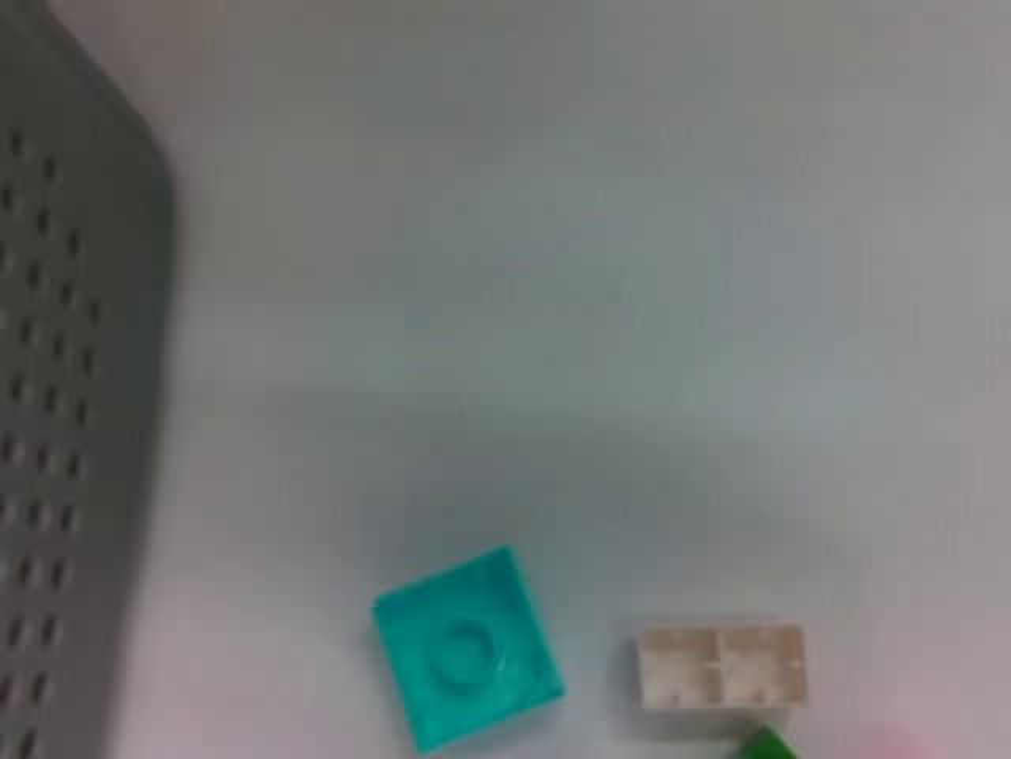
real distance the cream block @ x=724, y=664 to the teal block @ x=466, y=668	0.05 metres.
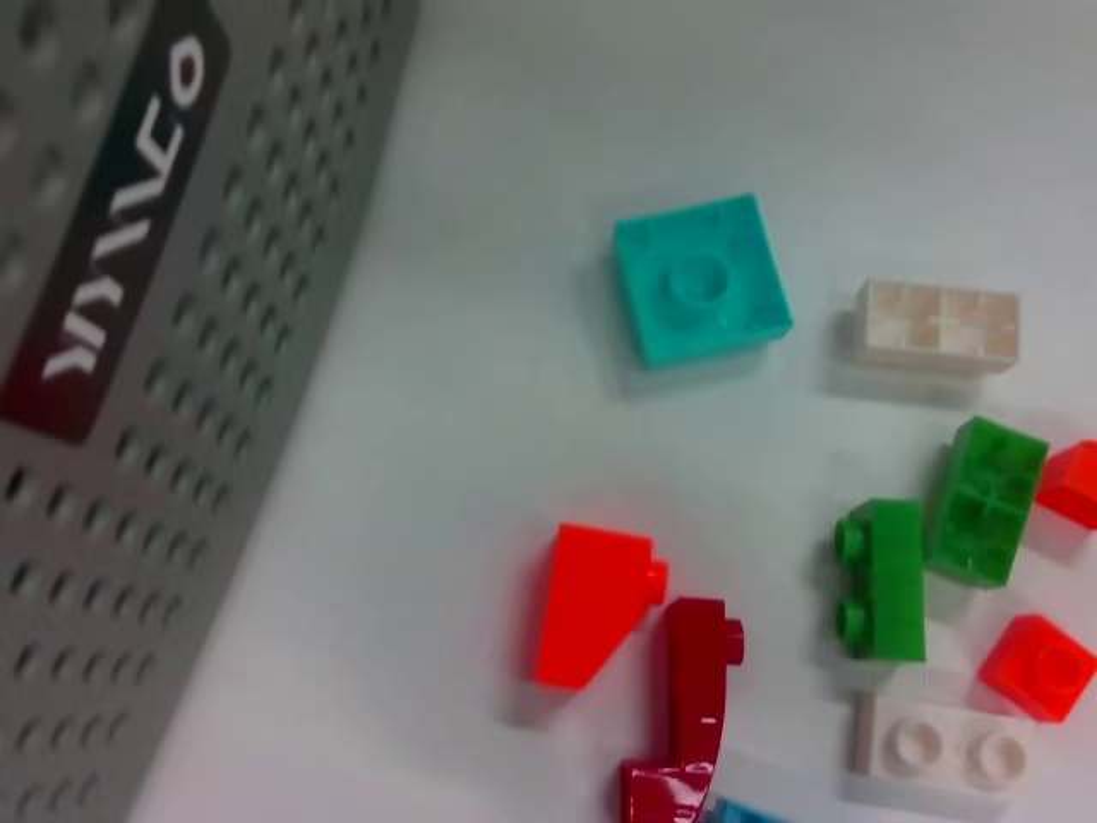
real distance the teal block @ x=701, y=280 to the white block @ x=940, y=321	0.05 metres.
